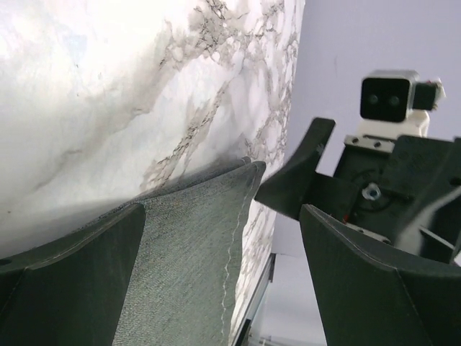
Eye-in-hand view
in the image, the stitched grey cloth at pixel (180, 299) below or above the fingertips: below
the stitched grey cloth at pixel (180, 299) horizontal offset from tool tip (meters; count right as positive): -0.04
